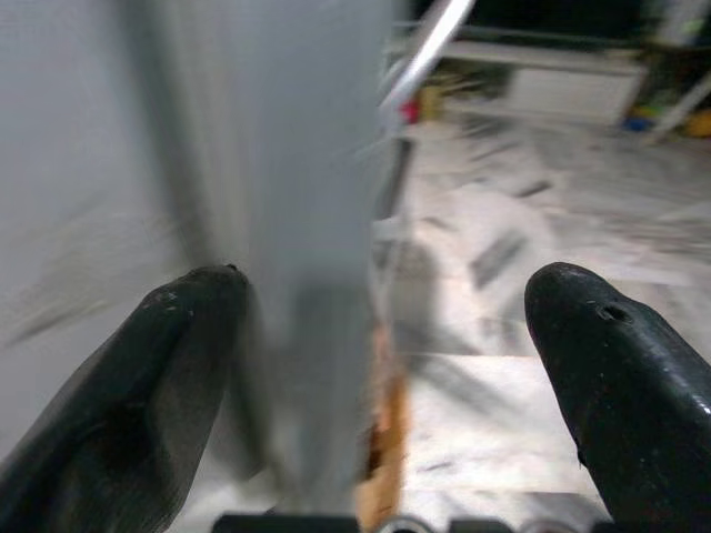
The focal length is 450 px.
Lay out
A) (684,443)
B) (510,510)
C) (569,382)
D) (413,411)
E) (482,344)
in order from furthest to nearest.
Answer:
(482,344), (413,411), (510,510), (569,382), (684,443)

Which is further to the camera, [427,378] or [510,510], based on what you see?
[427,378]

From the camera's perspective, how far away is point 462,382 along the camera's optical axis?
1013 mm

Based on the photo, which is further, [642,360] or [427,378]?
[427,378]

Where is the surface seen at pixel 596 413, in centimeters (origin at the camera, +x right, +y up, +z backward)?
(4.0, -2.5, -7.6)

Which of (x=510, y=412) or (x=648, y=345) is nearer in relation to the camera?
(x=648, y=345)

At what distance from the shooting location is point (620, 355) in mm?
71

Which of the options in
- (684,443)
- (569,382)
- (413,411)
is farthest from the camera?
(413,411)

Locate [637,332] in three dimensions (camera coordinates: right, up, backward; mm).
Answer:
(42, -10, -69)

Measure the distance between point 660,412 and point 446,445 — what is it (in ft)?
3.010

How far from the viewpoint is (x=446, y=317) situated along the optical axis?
45.57 inches

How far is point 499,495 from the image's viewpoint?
84.4 cm

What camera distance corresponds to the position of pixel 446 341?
1097 millimetres

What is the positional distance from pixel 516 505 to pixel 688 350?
913 millimetres

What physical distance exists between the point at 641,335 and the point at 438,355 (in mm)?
1025

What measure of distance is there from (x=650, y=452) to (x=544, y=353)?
3.4 centimetres

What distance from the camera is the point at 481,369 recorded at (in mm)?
1045

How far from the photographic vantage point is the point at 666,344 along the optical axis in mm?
66

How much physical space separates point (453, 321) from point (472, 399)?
22.3cm

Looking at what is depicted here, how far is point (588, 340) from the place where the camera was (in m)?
0.078

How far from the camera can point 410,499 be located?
83.0cm

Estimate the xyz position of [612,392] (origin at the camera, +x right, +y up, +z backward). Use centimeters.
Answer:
(4.1, -2.0, -7.2)

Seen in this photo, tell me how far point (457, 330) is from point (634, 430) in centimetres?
108.8
